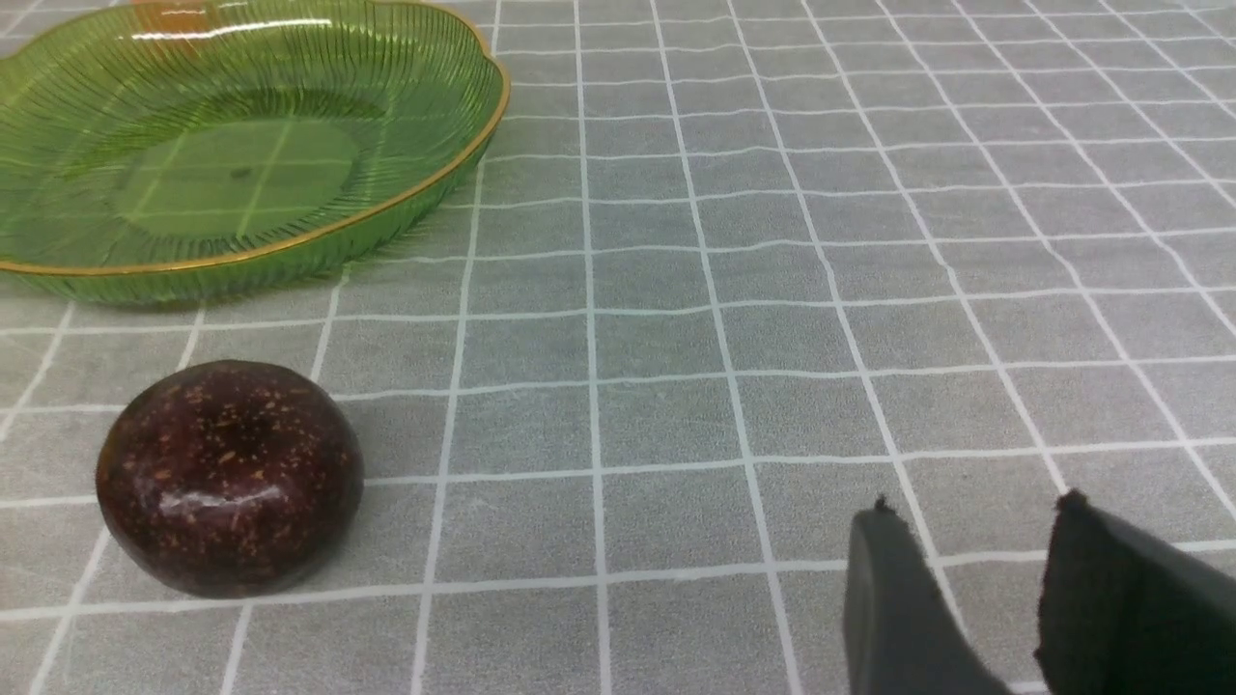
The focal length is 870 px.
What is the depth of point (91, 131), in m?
0.42
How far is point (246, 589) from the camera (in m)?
0.23
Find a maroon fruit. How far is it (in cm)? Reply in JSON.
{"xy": [227, 478], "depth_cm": 22.4}
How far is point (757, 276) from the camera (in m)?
0.36
